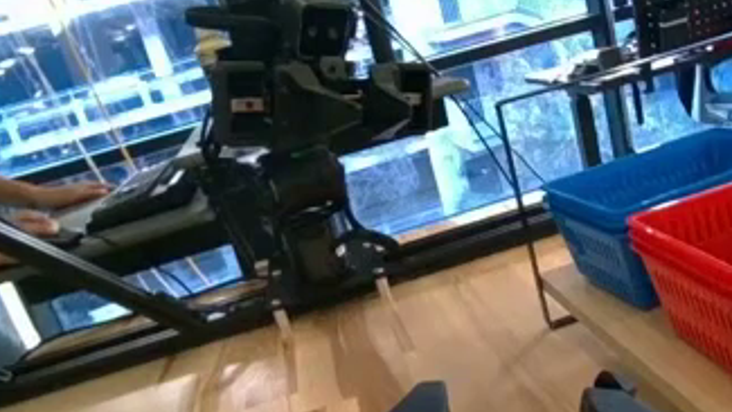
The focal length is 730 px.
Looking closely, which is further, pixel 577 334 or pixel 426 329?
pixel 426 329

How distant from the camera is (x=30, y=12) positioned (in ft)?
11.484

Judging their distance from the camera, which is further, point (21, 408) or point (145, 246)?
point (145, 246)

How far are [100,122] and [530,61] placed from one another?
2.034m

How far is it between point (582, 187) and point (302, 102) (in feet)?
0.731

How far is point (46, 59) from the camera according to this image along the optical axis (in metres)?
3.530

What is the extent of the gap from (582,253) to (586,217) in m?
0.051

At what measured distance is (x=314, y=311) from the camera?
2.424ft

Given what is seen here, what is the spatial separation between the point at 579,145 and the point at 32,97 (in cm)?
245.2

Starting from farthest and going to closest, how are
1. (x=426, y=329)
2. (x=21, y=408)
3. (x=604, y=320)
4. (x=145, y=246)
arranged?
(x=145, y=246)
(x=21, y=408)
(x=426, y=329)
(x=604, y=320)

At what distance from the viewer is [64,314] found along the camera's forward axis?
37.20 inches

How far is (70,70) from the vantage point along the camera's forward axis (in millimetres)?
3537

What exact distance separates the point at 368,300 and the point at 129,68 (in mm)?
3096

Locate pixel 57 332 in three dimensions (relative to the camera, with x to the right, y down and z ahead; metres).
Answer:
(-0.382, 0.160, 0.946)

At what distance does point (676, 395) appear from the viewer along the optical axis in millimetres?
346

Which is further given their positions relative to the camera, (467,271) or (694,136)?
(467,271)

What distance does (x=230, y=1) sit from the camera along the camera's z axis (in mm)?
620

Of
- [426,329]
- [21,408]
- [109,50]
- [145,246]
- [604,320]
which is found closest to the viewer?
[604,320]

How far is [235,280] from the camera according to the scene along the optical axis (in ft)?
2.808

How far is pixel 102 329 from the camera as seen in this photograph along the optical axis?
2.766 ft

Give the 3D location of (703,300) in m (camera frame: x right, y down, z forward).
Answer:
(0.164, 0.045, 0.337)

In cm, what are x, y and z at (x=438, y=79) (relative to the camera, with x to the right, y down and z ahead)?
(6.6, -11.1, 66.4)

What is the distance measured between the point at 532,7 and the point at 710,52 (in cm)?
141.2
